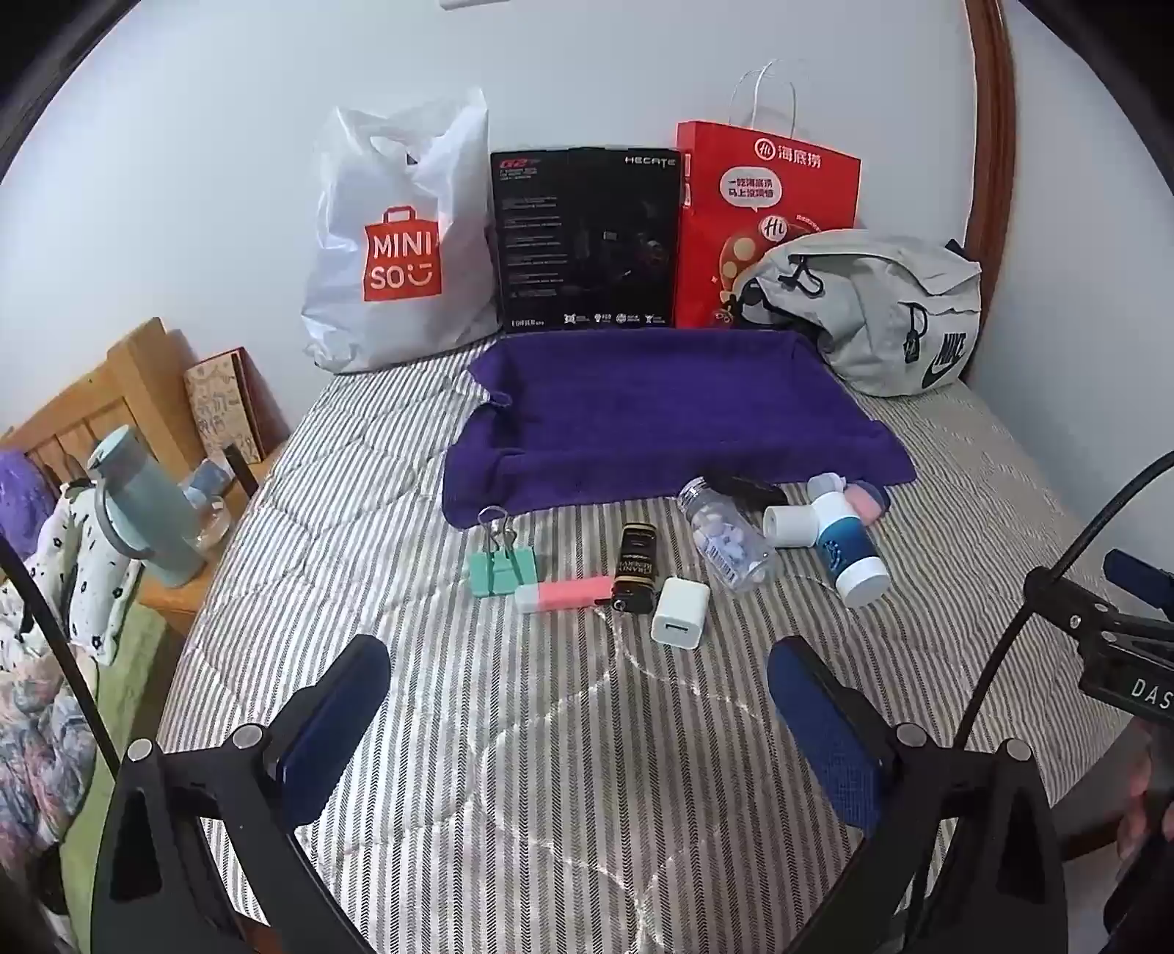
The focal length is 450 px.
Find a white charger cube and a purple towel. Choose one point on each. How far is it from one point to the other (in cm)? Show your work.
White charger cube: pixel (679, 617), depth ≈ 22.9 cm
Purple towel: pixel (588, 415), depth ≈ 39.4 cm
Offset in the image plane ≈ 14.6 cm
Depth offset = 39.4 - 22.9 = 16.5 cm
Distance = √(offset in the image plane² + depth offset²) = √(14.6² + 16.5²) = 22.0 cm
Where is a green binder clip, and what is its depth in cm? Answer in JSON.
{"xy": [503, 564], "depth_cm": 27.1}
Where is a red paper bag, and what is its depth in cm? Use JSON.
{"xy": [756, 190], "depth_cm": 38.0}
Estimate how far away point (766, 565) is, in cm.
24.8
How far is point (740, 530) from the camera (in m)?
0.256
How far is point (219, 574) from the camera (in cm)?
28.2
